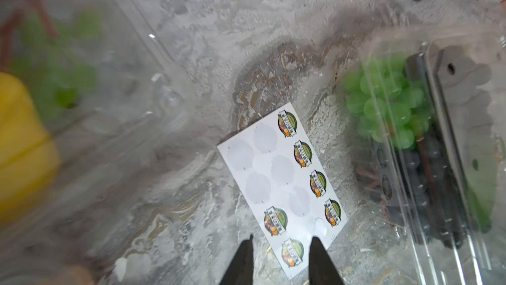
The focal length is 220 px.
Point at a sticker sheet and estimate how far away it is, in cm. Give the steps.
Position in the image: (269, 155)
Opposite edges: (252, 210), (325, 171)
Apparent size = √((325 - 252)² + (210 - 171)²) = 83 px
True size ≈ 7.1 cm
Depth = focal length · true size / apparent size = 220 · 7.1 / 83 = 18.8 cm
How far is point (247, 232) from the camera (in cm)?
17.1
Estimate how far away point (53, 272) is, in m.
0.127
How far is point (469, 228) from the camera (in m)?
0.182
